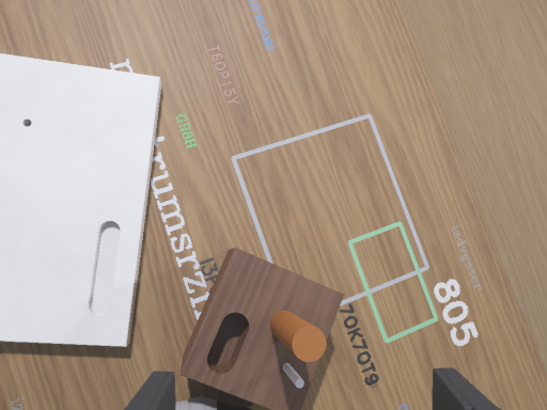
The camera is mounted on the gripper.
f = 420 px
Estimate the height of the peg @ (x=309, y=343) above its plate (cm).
6.1
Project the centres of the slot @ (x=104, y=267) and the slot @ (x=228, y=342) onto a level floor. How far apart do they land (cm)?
9.2
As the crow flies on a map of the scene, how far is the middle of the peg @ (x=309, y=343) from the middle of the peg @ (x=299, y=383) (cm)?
2.5
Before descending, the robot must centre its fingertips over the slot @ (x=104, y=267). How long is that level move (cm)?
10.7
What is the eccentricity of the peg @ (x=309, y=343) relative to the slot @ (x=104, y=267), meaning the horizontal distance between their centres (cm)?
11.9
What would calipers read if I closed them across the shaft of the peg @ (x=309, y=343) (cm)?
1.6
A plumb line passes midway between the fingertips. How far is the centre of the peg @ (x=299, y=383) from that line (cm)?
2.5
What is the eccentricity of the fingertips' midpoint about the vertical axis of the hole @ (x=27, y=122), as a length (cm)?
20.7
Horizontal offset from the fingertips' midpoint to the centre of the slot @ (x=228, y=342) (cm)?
1.9
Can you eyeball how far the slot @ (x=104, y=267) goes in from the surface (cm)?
0.6
